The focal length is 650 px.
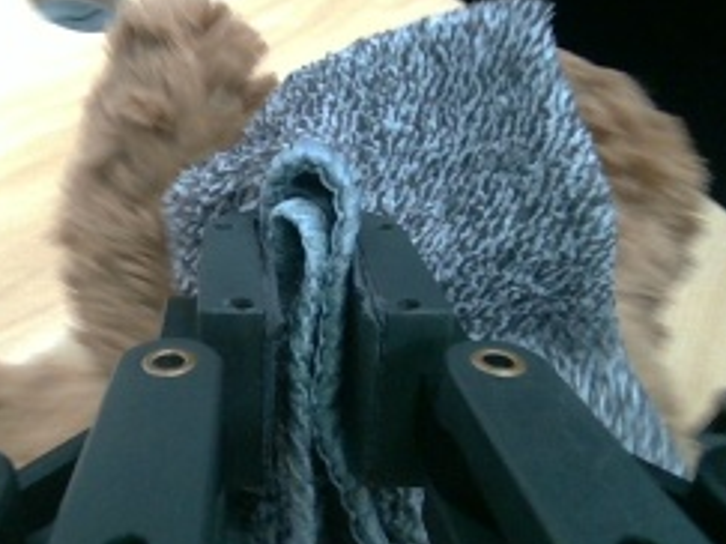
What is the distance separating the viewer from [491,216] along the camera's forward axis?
0.423 ft

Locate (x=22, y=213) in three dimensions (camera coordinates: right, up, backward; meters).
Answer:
(-0.129, 0.022, -0.229)

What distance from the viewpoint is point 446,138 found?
12.8 centimetres

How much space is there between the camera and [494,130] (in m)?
0.128

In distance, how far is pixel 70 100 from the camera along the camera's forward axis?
27.0 centimetres

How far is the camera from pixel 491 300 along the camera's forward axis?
0.431 ft

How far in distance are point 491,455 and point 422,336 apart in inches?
0.86

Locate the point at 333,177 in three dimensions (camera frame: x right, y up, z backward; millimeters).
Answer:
(-5, 15, -102)

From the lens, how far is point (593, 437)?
0.067 m

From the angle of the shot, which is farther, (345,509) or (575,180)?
(575,180)

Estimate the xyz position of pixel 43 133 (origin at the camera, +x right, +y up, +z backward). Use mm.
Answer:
(-133, 58, -254)

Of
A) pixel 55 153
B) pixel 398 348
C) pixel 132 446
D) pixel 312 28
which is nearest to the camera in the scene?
pixel 132 446

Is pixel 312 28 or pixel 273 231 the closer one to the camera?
pixel 273 231

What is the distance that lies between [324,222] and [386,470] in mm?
38

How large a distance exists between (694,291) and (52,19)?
0.359 metres

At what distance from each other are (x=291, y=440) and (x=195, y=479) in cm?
3.8

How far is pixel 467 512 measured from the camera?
75mm

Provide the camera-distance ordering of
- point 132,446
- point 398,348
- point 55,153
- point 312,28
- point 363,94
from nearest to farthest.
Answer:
point 132,446
point 398,348
point 363,94
point 55,153
point 312,28

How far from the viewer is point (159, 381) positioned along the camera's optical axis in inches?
2.75

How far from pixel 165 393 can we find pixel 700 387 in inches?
12.63

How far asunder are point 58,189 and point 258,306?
19.5 cm

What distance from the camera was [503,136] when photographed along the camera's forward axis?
128 millimetres

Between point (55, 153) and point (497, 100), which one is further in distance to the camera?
point (55, 153)
